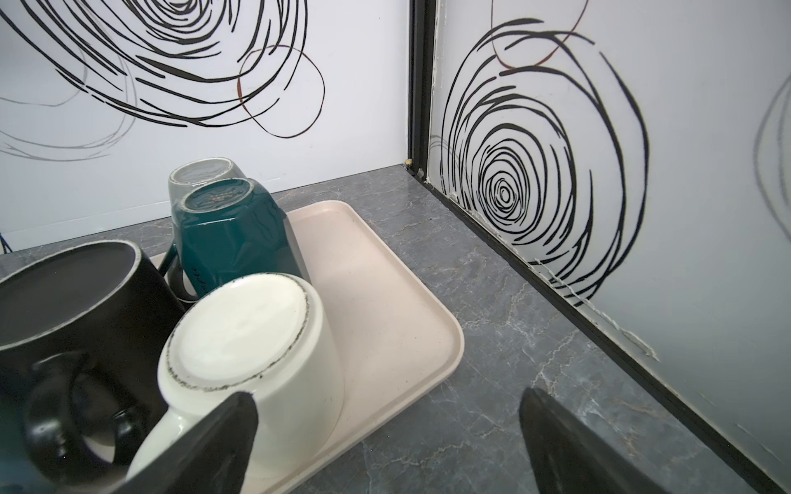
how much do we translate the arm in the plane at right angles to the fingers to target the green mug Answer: left: 0.099 m, up: 0.020 m
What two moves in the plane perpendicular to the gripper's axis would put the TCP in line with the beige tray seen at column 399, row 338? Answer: right: 0.009 m, down: 0.077 m
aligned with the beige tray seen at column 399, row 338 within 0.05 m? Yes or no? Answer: no
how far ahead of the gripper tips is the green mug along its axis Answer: about 0.097 m
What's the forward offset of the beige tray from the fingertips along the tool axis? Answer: about 0.109 m
